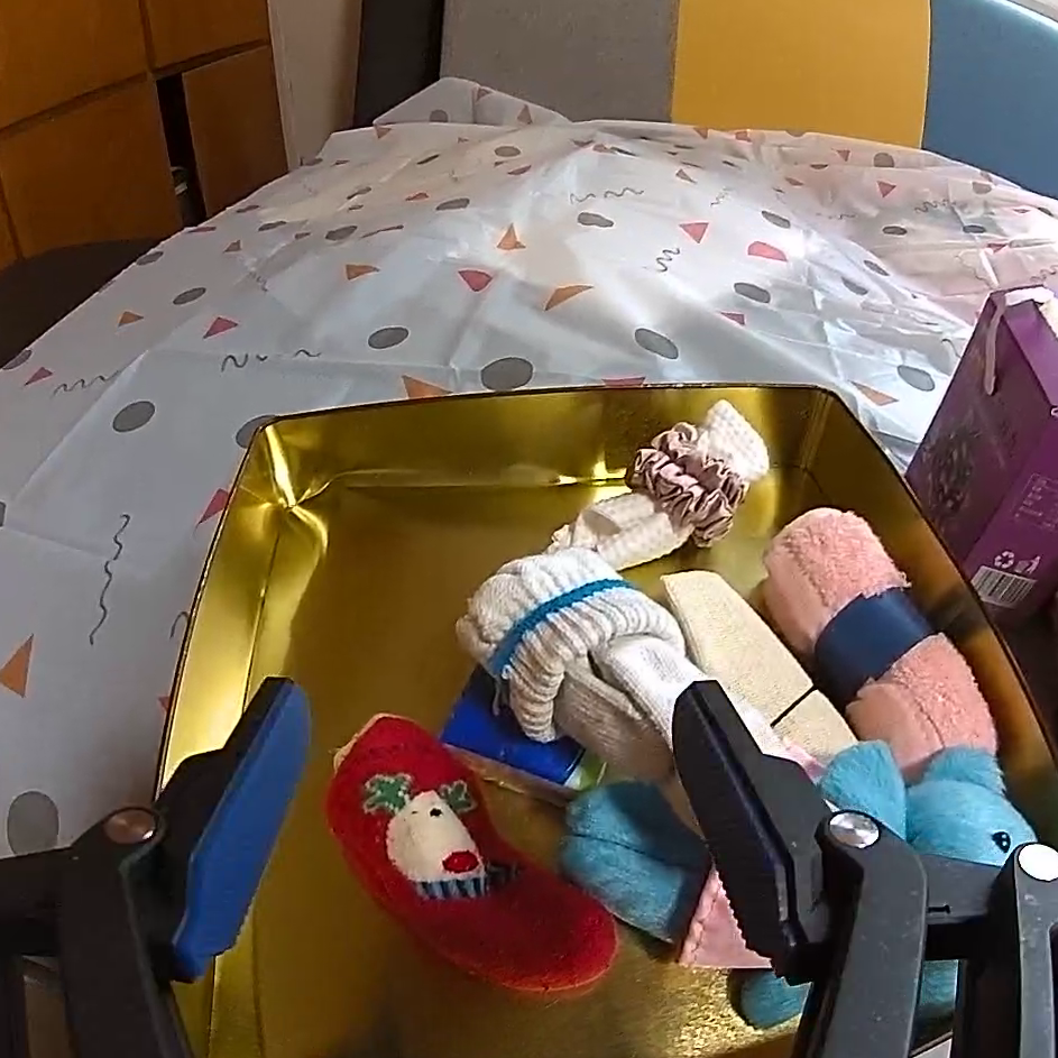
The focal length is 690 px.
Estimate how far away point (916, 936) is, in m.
0.05
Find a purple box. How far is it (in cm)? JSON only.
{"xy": [1013, 474], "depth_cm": 21.8}
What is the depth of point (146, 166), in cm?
101.5
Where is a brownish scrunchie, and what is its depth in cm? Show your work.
Location: (683, 478)
Edges: (647, 445), (733, 519)
Apparent size = sqrt((733 - 647)**2 + (519 - 445)**2) = 113 px
Real size ~ 4.7 cm
Depth = focal length * real size / apparent size = 690 * 4.7 / 113 = 28.7 cm
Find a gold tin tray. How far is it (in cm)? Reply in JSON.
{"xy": [366, 518], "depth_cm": 32.2}
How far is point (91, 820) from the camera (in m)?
0.21
